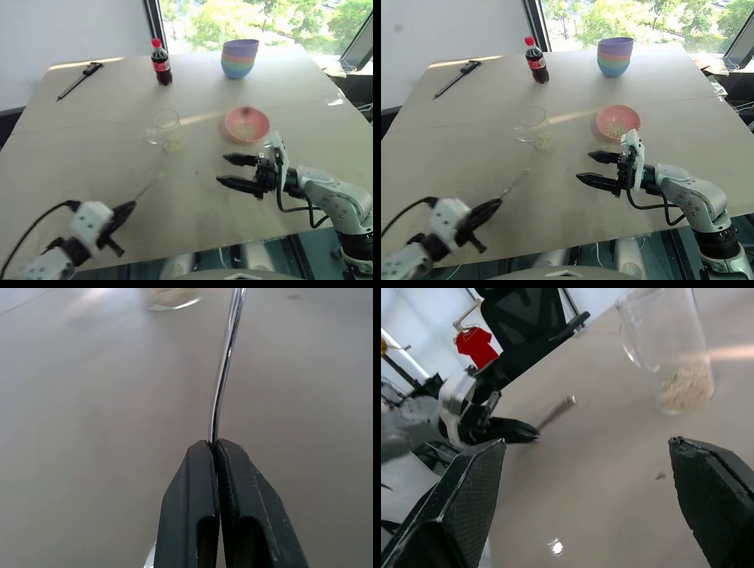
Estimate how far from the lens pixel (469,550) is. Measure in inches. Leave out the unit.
2.5
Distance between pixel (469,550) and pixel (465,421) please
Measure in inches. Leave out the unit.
10.3
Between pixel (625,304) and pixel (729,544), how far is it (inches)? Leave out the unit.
7.3
